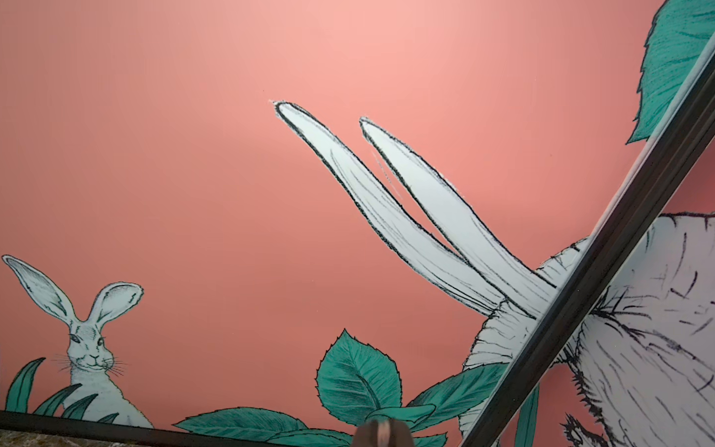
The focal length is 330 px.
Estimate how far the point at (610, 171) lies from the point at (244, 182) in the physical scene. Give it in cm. approximately 44.4 cm
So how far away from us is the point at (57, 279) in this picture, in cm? approximately 47.2 cm
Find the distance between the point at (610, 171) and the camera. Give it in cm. approximately 39.0 cm
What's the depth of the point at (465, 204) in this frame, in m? approximately 0.419 m
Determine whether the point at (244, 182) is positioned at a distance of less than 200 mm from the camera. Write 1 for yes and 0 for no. 0
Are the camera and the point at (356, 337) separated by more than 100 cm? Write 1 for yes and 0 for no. 0
